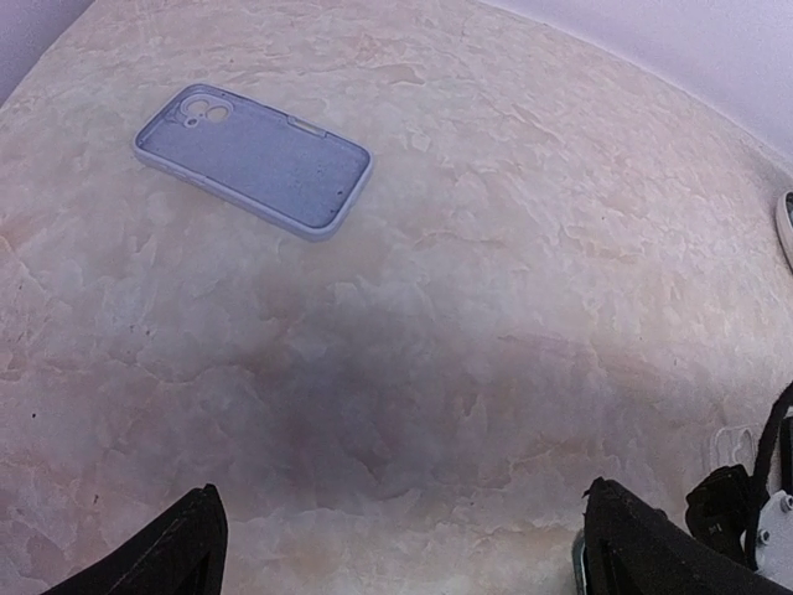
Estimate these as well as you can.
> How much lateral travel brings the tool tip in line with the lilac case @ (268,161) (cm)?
About 8.1 centimeters left.
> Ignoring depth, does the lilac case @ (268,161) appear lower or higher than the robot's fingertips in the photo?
The lilac case @ (268,161) is higher in the photo.
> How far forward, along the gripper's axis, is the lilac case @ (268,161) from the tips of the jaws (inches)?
The lilac case @ (268,161): 8.1 inches.
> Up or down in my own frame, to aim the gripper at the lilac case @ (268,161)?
You'd move up.
